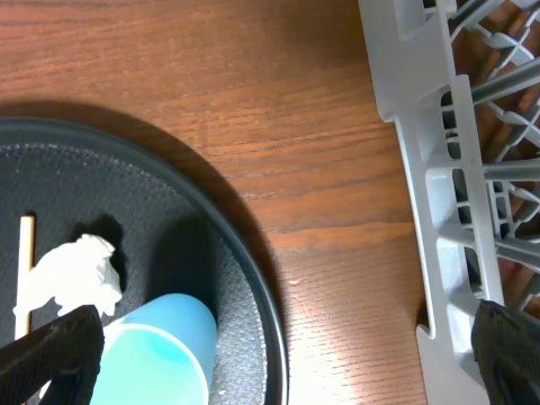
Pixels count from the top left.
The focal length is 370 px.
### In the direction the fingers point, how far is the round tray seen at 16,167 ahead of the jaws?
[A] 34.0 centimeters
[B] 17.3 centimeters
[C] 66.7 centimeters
B

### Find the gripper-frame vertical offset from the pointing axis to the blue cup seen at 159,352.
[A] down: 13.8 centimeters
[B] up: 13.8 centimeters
A

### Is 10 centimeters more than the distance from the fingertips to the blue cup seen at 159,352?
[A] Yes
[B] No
B

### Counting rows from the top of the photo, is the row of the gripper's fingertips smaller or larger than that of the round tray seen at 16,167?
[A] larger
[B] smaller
A

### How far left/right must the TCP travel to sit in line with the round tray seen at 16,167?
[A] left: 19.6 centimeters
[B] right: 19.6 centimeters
A

